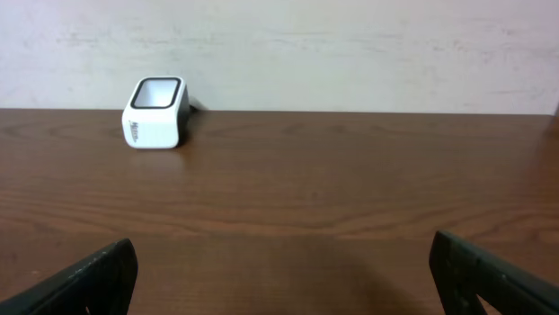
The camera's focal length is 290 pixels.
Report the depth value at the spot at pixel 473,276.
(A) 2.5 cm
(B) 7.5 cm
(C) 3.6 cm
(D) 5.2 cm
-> (B)
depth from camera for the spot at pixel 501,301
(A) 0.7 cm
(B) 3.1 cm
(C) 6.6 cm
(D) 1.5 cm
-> (C)
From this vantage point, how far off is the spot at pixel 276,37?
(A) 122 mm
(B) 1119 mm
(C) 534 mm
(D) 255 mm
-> (C)
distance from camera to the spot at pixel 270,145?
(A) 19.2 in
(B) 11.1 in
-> (A)
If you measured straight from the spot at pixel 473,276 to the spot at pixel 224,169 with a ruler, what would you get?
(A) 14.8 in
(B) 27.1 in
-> (A)
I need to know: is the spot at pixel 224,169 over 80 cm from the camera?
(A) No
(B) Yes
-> (A)
